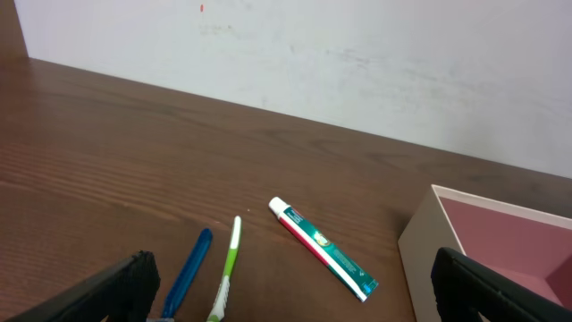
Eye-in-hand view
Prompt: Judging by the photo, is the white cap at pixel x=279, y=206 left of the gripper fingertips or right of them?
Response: Left

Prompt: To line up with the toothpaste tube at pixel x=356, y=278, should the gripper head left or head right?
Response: Right

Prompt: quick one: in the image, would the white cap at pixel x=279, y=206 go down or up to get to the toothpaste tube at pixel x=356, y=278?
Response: Down

